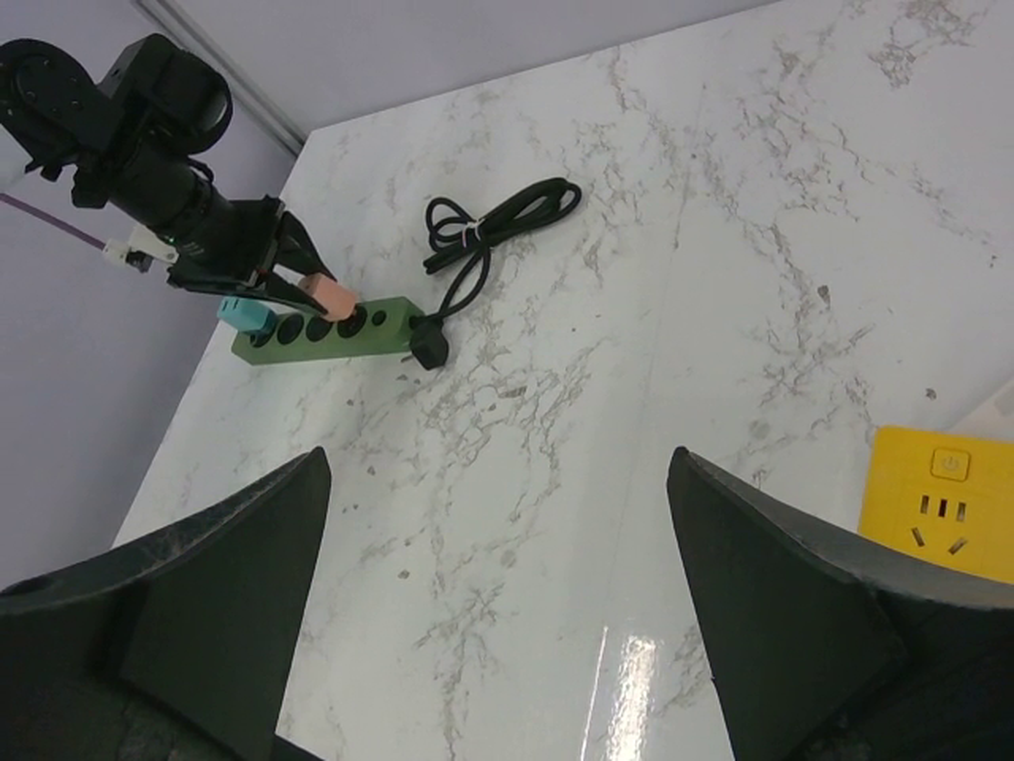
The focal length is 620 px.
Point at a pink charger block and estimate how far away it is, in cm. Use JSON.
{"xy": [333, 294], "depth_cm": 57.4}
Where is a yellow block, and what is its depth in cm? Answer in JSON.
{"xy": [938, 503], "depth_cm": 25.8}
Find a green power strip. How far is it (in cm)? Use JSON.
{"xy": [377, 328], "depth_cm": 58.2}
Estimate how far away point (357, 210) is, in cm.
74.8
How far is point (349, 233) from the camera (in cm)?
73.3
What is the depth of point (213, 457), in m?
0.67
